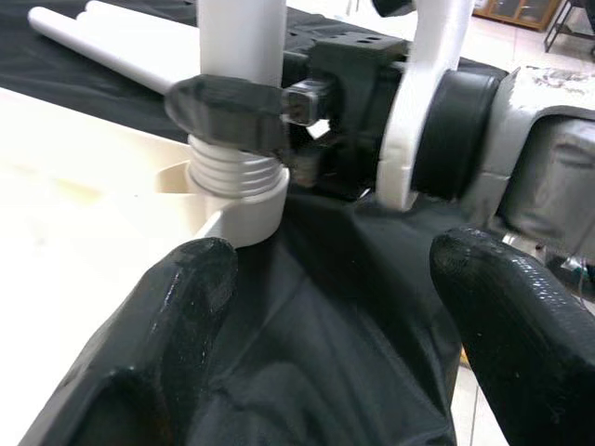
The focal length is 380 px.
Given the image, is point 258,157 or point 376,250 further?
point 376,250

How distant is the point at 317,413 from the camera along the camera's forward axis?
0.135 meters

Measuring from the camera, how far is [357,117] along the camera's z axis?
0.123 m

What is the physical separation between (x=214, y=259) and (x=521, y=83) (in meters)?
0.098

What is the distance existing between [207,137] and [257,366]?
0.295ft

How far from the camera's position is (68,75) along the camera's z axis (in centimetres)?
31.9

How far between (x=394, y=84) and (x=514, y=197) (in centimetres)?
5.0

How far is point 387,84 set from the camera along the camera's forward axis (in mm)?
118

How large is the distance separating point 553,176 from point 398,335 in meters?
0.093

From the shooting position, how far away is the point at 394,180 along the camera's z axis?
0.371 ft

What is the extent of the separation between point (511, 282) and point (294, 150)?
80 mm

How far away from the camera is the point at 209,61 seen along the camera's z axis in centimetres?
13.4

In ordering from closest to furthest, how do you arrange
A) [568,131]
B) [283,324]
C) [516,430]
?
[516,430]
[568,131]
[283,324]

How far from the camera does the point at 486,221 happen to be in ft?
0.388

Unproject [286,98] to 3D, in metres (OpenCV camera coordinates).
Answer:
(-0.003, -0.038, 0.114)

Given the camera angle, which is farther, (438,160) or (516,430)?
(438,160)

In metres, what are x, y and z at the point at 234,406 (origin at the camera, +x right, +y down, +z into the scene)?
(-0.022, 0.066, 0.132)

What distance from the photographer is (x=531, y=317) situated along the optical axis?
2.43 inches

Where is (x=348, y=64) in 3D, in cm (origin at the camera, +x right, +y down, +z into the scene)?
(1.6, -5.0, 11.9)

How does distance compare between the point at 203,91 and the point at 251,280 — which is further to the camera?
the point at 251,280

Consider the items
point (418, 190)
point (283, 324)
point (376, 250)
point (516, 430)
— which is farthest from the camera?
point (376, 250)

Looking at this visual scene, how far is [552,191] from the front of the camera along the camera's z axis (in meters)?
0.102
